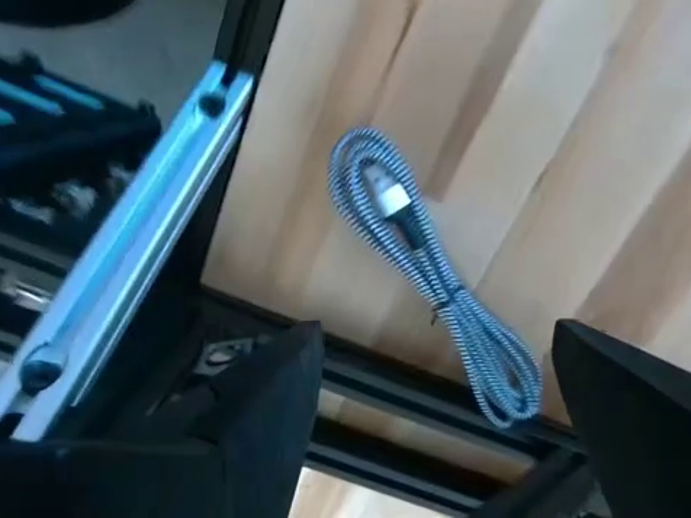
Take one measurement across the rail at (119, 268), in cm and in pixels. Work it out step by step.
Actual size ≈ 15.1 cm
Opposite edges: (14, 431), (247, 73)
Apparent size = √((247 - 14)² + (431 - 73)²) = 427 px
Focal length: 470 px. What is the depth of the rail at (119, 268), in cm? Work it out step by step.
Distance from the camera = focal length · actual size / apparent size = 470 · 15.1 / 427 = 16.6 cm
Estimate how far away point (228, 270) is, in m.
0.236
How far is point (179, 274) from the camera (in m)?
0.230
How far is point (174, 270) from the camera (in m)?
0.229
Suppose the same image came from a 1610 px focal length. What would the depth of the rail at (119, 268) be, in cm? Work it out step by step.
Distance from the camera = focal length · actual size / apparent size = 1610 · 15.1 / 427 = 56.9 cm
